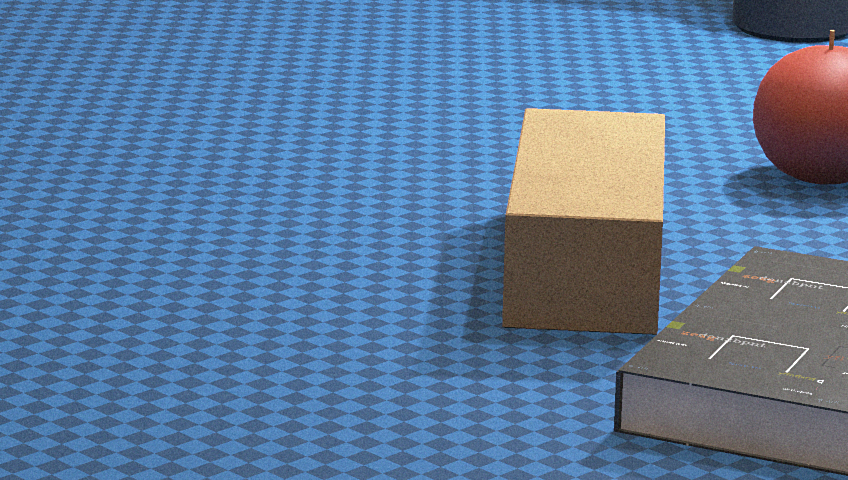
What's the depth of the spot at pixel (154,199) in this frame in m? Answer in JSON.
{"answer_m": 1.48}
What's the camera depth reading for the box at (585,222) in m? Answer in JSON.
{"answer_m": 1.30}
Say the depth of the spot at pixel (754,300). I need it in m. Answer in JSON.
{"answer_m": 1.28}
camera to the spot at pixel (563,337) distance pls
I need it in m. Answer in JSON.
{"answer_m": 1.31}
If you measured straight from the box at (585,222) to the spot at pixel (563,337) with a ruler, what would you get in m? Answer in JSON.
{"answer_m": 0.05}
